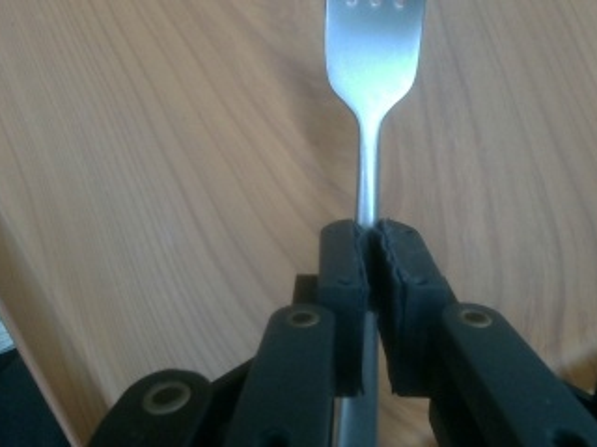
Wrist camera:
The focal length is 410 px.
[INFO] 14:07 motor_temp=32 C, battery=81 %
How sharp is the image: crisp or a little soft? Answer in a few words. A little soft.
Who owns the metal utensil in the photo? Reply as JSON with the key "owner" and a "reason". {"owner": null, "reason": "The photo can't show who owns it."}
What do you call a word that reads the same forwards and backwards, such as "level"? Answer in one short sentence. It is called a palindrome.
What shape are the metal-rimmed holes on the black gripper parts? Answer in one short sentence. The holes are round.
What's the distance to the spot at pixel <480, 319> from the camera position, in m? Looks like 0.067 meters.
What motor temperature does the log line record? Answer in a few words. 32 °C.
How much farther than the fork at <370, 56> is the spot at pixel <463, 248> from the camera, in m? Roughly 0.044 meters.
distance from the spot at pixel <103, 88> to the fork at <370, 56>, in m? It's about 0.093 meters.
